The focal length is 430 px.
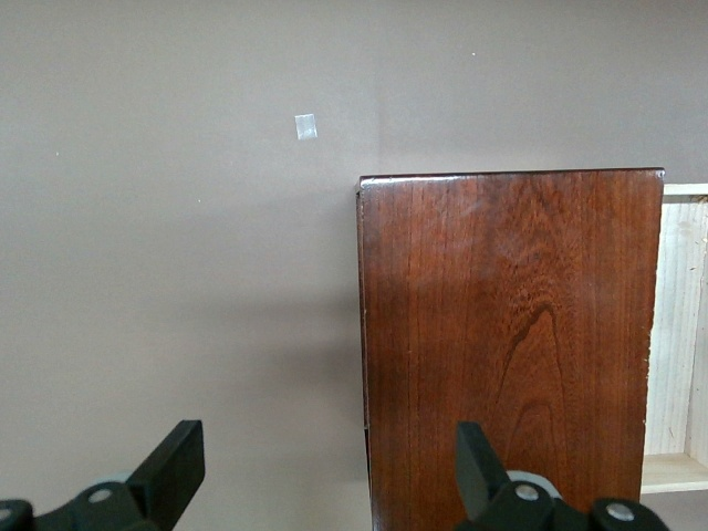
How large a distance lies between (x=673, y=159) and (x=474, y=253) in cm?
40.4

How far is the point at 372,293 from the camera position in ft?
1.203

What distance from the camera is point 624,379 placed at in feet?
1.271

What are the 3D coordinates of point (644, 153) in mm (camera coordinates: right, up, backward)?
(381, 156, -565)

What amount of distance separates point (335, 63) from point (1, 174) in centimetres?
44.8

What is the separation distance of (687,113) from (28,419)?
98.5 centimetres

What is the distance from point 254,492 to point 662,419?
1.770 feet

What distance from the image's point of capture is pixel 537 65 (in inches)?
21.43

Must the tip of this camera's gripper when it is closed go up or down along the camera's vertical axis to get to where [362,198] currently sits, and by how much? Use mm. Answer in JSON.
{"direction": "up", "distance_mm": 122}

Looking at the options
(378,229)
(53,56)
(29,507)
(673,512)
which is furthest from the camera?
(673,512)

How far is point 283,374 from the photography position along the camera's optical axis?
59.3 centimetres

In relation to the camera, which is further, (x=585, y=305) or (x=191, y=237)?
(x=191, y=237)

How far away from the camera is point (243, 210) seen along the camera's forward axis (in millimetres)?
559

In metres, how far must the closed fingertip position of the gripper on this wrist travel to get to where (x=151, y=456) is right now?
0.064

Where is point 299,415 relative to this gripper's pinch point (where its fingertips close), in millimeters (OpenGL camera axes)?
(-72, -142, -439)

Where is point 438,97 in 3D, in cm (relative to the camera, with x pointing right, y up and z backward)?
(10.4, 22.1, -54.6)

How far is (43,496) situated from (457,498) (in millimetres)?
592

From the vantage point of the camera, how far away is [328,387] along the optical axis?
1.962 ft

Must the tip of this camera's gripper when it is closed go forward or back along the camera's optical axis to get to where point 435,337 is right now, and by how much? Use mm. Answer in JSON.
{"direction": "forward", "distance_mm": 210}

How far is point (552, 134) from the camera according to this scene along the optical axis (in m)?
0.558

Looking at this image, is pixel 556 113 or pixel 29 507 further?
pixel 556 113

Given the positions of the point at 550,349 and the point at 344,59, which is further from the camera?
the point at 344,59

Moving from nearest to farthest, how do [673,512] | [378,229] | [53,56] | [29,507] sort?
[29,507] < [378,229] < [53,56] < [673,512]

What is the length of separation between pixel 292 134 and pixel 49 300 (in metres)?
0.394

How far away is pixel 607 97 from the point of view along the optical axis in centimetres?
55.3

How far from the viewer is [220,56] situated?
529 millimetres

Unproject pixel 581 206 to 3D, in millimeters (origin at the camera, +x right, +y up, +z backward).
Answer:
(190, 54, -361)
